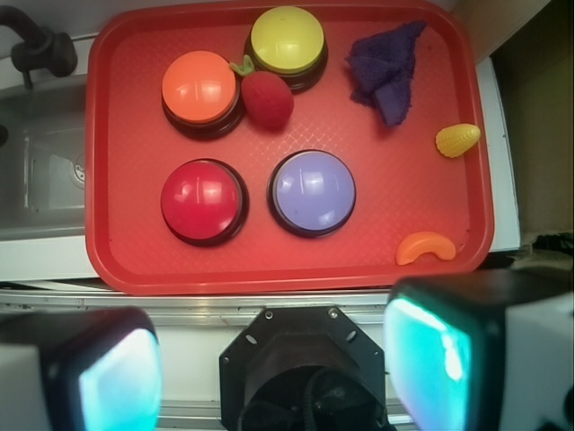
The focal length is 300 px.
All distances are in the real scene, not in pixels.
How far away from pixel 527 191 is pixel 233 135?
12.85 inches

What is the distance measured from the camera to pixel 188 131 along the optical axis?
310mm

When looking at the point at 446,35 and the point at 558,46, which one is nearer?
the point at 558,46

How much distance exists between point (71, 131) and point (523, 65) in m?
0.512

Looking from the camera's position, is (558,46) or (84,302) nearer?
(558,46)

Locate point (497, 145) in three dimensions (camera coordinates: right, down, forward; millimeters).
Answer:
(249, -83, 311)

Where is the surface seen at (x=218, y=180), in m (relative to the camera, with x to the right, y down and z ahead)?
(-0.053, -0.039, 0.291)

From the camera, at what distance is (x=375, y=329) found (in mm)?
303

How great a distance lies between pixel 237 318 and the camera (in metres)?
0.312

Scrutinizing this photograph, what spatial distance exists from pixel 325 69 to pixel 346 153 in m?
0.095

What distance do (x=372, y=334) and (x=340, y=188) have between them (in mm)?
155

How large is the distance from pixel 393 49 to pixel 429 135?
3.77 inches

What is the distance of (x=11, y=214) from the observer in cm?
33.1

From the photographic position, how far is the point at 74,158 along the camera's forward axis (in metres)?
0.335

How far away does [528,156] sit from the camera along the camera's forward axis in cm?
29.6

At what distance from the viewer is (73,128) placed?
33.7cm

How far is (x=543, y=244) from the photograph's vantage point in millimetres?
292

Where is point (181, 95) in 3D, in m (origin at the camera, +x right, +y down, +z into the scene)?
(-0.090, -0.122, 0.286)

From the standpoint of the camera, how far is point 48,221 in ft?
1.084

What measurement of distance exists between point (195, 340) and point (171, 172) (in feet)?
0.602
